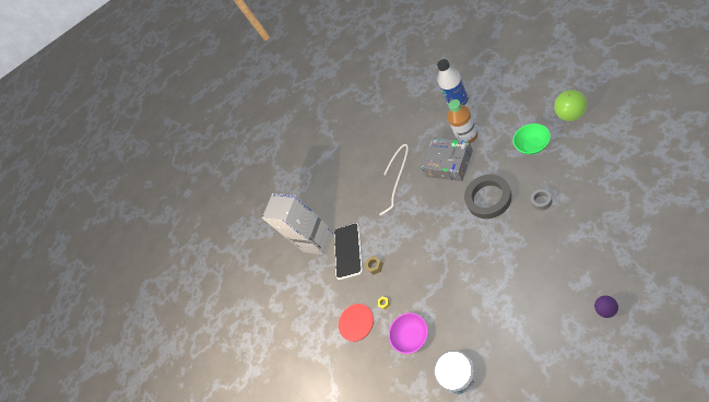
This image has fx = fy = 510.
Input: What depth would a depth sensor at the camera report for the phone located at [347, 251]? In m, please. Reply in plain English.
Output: That's 1.35 m.
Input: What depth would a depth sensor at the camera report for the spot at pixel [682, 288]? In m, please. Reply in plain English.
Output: That's 0.97 m.
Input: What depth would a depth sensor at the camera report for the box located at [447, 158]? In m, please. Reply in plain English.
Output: That's 1.32 m.
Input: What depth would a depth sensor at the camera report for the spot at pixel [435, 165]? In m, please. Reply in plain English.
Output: That's 1.32 m.
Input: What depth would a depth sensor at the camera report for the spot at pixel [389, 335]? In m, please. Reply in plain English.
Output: That's 1.17 m.
